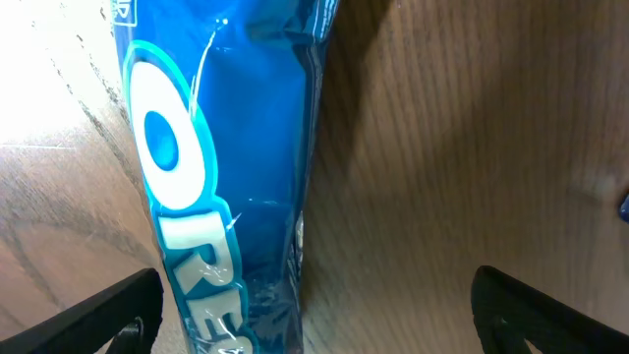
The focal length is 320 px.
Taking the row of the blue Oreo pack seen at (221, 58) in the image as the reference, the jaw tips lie below it.
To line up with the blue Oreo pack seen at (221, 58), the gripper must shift left.
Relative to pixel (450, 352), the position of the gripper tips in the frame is higher.
